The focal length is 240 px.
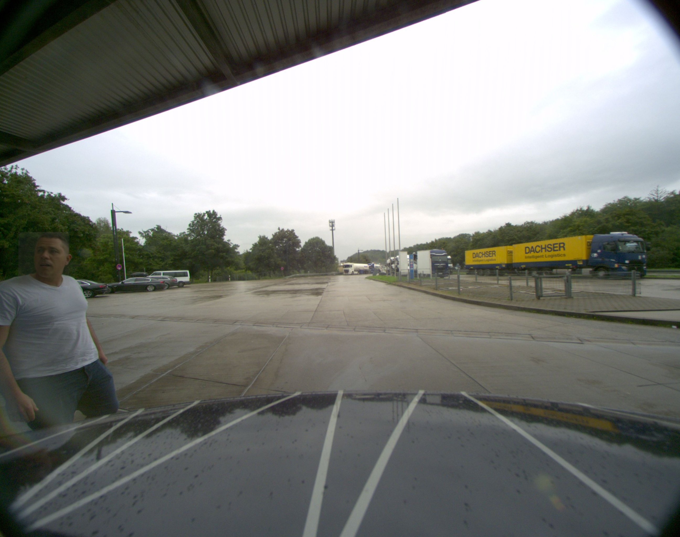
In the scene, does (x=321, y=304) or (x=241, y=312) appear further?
(x=321, y=304)

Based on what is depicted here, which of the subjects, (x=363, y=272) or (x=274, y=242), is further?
(x=363, y=272)

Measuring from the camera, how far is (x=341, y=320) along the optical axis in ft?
25.4

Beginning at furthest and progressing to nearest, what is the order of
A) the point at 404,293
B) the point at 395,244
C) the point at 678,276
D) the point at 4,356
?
the point at 395,244, the point at 678,276, the point at 404,293, the point at 4,356

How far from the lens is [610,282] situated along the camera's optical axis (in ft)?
28.4

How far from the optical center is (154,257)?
39028 millimetres

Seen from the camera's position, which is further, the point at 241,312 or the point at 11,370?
the point at 241,312

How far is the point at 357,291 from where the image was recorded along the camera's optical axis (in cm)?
1733

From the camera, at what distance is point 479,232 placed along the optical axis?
5847 cm

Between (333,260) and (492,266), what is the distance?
1599 inches

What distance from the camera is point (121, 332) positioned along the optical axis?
285 inches

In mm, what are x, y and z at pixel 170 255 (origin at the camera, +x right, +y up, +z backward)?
(-28158, 2529, -39369)

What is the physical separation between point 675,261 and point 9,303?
54021mm

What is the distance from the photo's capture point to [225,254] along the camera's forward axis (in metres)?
42.3

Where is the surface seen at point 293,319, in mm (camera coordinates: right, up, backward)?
(-1613, -1627, -7997)

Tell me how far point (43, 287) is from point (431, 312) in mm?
8803

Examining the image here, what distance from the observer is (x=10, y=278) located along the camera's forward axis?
1298 mm

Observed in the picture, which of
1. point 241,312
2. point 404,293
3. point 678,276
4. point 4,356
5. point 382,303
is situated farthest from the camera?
point 678,276

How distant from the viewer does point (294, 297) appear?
47.5 feet

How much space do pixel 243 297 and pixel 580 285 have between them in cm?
1676

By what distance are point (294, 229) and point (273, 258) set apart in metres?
11.4

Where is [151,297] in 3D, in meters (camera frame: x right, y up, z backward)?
(-13.41, -1.89, -16.87)

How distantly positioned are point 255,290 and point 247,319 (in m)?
12.7
